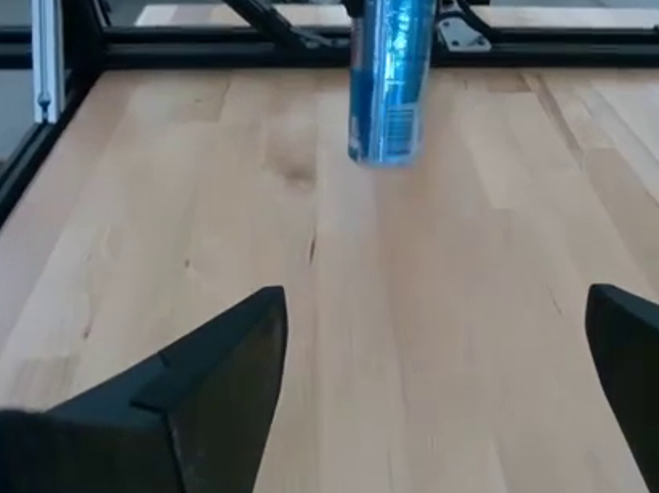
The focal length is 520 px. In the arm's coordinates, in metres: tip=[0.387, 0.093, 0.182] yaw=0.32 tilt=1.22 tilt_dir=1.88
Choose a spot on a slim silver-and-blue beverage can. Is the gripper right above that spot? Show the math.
Slim silver-and-blue beverage can: at (395, 56)
Spot straight below the gripper: below the image
Gap right in the image ≈ -0.002 m
Gap up in the image ≈ 0.254 m
Image right, in the arm's axes = (cos(yaw), sin(yaw)) = (cos(0.32), sin(0.32)) = (0.949, 0.315)
Image up, in the arm's axes = (-sin(yaw), cos(yaw)) = (-0.315, 0.949)
Move = gap right × image right + gap up × image up = -0.002 × (0.949, 0.315) + 0.254 × (-0.315, 0.949) = (-0.082, 0.240) m
Target = tip + move = (0.387, 0.093) + (-0.082, 0.240) = (0.305, 0.333) m
Distance to move = √((-0.082)² + 0.240²) = 0.254 m
Lined up (within 0.02 m)? 0.254 ≥ 0.02, so no
